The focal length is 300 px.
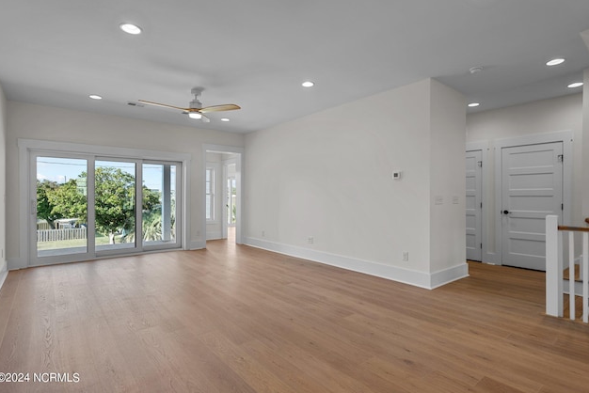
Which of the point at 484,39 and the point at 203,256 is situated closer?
the point at 484,39

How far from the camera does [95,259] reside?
5734 millimetres

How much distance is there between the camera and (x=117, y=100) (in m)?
4.93

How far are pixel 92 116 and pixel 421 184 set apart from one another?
5986 mm

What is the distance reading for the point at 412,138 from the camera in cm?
420

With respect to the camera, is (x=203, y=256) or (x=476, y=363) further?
(x=203, y=256)

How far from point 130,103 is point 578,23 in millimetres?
5894

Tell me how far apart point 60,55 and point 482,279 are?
6182 millimetres

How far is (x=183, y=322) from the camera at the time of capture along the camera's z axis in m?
2.93

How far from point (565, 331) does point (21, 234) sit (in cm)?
748

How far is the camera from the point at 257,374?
6.82 ft

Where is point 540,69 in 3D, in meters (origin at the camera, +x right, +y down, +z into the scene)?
(3.04, -1.57, 3.66)

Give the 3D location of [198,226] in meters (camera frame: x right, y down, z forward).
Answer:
(-2.22, 0.69, 6.98)

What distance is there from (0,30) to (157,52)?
1346mm

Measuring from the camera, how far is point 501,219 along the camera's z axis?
5361 millimetres

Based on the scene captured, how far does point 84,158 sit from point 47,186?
77 cm

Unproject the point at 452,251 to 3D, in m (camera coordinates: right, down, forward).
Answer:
(2.31, 0.81, 4.38)

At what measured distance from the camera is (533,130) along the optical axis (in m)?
5.01

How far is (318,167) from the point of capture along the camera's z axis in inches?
223

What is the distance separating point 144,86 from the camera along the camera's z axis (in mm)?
4288

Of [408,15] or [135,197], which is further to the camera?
[135,197]

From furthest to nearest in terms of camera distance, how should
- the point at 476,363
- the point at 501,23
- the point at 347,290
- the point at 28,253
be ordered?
the point at 28,253, the point at 347,290, the point at 501,23, the point at 476,363

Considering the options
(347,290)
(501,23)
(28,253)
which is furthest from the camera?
(28,253)
